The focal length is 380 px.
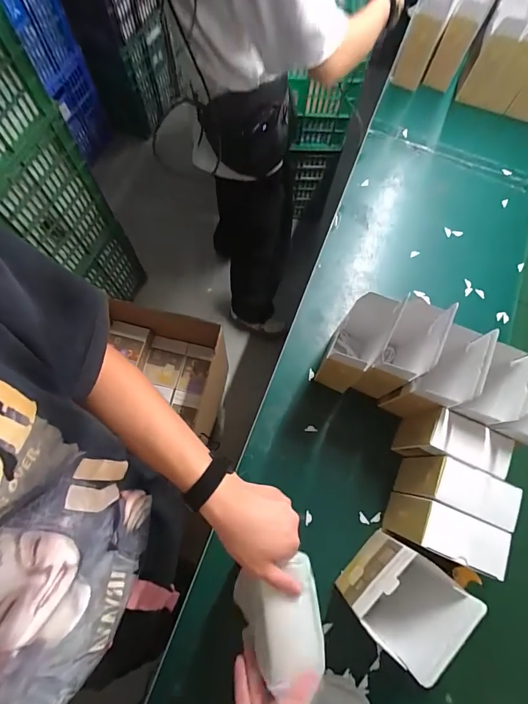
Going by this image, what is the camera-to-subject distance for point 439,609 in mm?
504

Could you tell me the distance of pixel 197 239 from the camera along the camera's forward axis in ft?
5.575

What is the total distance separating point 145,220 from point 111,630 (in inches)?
62.88

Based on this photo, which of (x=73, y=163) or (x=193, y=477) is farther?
(x=73, y=163)

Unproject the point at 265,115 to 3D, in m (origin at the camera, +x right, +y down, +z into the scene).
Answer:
(0.003, -0.495, 0.786)

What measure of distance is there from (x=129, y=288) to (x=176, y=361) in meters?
0.411

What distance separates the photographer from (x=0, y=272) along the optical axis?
0.271 metres

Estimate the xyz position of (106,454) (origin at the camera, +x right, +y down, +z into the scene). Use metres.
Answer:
(-0.158, 0.103, 0.376)

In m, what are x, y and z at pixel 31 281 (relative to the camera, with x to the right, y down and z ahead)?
(-0.205, -0.062, 0.331)

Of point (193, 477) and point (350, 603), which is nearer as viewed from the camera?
point (193, 477)

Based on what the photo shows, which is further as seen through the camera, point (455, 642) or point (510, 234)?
point (510, 234)

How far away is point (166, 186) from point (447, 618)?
5.420 feet

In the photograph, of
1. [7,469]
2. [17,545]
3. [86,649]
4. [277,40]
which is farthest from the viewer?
[277,40]

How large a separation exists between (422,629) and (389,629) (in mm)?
67

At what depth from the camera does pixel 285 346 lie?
792mm

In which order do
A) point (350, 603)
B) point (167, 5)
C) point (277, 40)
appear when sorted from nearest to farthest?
1. point (350, 603)
2. point (277, 40)
3. point (167, 5)

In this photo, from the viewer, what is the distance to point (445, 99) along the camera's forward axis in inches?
38.24

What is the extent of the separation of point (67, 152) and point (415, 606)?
1162mm

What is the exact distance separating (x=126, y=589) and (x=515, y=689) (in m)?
0.785

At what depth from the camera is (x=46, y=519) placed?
0.988 feet

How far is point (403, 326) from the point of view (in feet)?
2.186

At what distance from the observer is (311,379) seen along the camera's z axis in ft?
2.474

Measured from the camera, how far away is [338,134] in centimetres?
126.1
